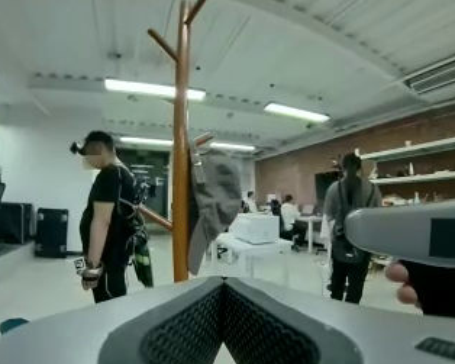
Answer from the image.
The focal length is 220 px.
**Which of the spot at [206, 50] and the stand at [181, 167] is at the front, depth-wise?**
Of the two, the spot at [206, 50] and the stand at [181, 167], the one nearest the camera is the stand at [181, 167].

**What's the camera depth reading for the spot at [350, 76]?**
The depth of the spot at [350, 76] is 2.60 meters.

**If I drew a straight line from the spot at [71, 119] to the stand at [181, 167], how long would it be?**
The estimated distance from the stand at [181, 167] to the spot at [71, 119] is 4.30 meters.

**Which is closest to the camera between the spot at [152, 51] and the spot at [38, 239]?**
Comparing the spot at [152, 51] with the spot at [38, 239], the nearer to the camera is the spot at [152, 51].

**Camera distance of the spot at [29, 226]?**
The camera's distance to the spot at [29, 226] comes out to 3.09 meters.

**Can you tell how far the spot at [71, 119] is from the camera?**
The spot at [71, 119] has a depth from the camera of 3.47 meters.

